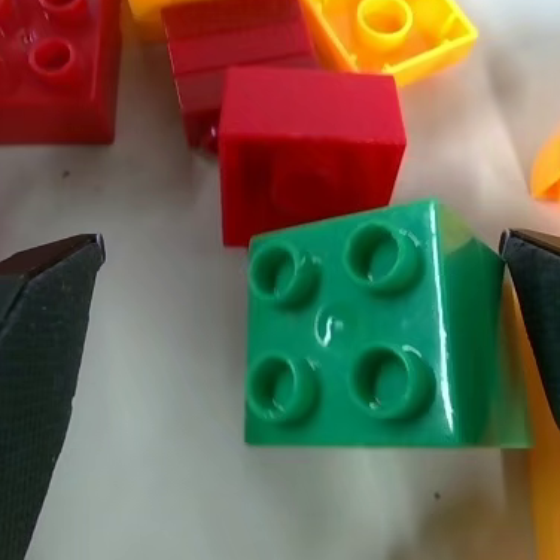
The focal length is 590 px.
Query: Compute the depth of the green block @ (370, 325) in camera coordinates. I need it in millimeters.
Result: About 83 millimeters from the camera.
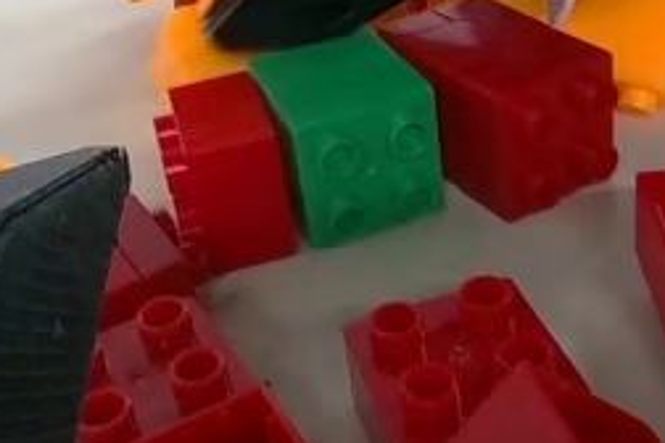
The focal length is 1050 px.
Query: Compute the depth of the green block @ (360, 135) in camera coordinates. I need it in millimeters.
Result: About 204 millimeters from the camera.
